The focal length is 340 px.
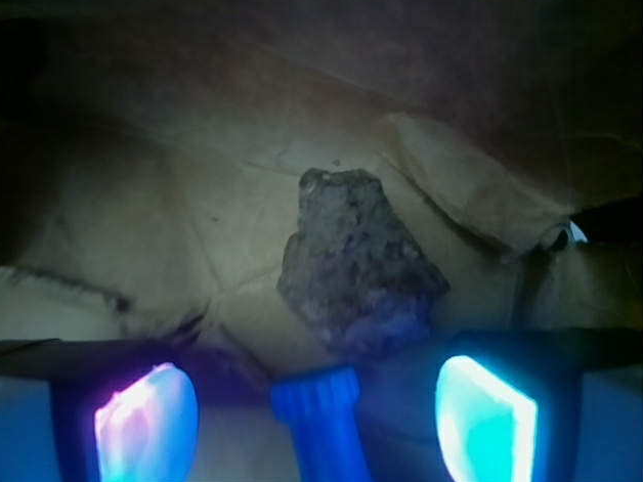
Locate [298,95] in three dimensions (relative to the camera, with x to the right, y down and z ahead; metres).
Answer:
(-0.006, -0.039, 0.090)

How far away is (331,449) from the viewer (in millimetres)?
60

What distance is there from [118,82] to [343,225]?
2.98 inches

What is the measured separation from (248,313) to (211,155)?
4.7cm

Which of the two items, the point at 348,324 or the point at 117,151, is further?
the point at 117,151

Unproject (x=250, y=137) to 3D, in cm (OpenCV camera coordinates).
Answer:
(-2.0, -3.0, 9.6)

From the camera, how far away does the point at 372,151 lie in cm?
9.4

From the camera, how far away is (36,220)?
0.262 feet

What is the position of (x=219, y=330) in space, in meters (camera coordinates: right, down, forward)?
(-0.025, 0.022, 0.082)

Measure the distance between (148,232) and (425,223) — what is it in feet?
0.240

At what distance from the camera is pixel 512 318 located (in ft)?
0.280

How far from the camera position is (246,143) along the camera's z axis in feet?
0.316

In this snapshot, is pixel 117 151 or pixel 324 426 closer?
pixel 324 426

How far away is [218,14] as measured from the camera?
0.075 m

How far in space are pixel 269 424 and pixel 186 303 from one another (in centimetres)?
3.5

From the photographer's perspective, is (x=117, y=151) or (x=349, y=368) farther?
(x=117, y=151)

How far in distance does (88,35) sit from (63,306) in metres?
0.069

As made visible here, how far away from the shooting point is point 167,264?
0.279ft

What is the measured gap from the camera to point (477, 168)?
80mm

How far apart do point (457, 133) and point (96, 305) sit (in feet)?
0.320

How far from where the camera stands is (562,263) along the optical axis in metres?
0.077
